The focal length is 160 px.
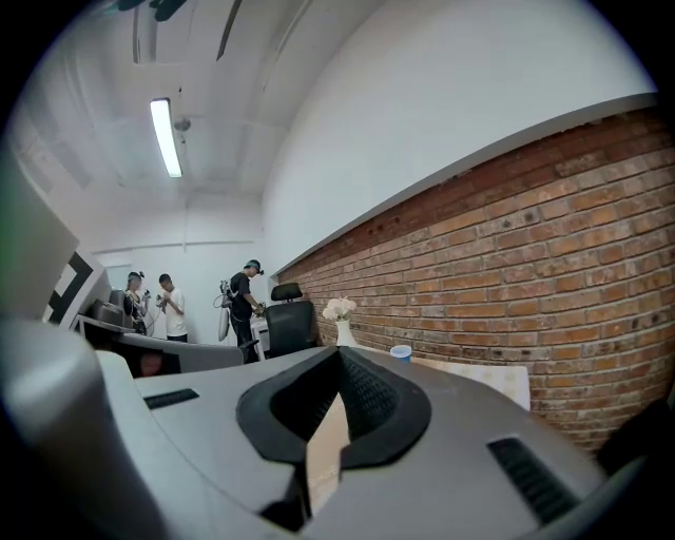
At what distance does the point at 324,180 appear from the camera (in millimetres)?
1024

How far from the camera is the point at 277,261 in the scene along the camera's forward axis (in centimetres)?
212.7

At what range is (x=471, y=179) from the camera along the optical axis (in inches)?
18.02

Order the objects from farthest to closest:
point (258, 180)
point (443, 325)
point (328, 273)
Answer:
point (258, 180) > point (328, 273) > point (443, 325)

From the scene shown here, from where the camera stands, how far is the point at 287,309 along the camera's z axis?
1.586 meters

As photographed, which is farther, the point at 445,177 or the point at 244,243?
the point at 244,243

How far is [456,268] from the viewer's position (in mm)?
556

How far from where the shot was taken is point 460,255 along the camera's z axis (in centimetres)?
53.9

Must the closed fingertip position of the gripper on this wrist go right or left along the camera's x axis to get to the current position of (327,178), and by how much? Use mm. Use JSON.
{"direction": "left", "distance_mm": 68}

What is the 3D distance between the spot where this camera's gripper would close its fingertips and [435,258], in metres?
0.679

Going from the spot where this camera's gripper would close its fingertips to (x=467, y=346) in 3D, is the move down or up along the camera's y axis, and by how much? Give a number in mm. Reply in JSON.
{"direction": "down", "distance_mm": 265}

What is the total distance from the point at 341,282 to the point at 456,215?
87.1 centimetres

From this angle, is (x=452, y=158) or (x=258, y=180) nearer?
(x=452, y=158)

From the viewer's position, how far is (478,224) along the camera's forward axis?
0.471 m

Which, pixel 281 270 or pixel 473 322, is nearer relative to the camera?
pixel 473 322

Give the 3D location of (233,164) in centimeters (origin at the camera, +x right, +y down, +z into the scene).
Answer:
(-166.6, -167.4, 198.9)

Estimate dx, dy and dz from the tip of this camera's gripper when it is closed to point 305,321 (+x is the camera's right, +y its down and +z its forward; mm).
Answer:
(-326, 466, 1426)

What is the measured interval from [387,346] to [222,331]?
204.5 centimetres

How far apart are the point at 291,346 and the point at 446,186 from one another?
169.0 cm

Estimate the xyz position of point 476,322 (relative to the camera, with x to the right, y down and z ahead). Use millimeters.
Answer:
(536, 207, 491)

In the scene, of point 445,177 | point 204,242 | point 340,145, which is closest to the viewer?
point 445,177

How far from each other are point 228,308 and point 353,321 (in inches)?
67.18

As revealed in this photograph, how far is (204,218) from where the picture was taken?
2.336 metres

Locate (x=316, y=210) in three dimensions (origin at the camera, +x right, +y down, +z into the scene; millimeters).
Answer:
(-162, -440, 1142)

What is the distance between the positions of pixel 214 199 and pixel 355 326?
11.019ft

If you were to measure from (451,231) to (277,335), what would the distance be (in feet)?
5.357

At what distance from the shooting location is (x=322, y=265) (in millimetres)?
1430
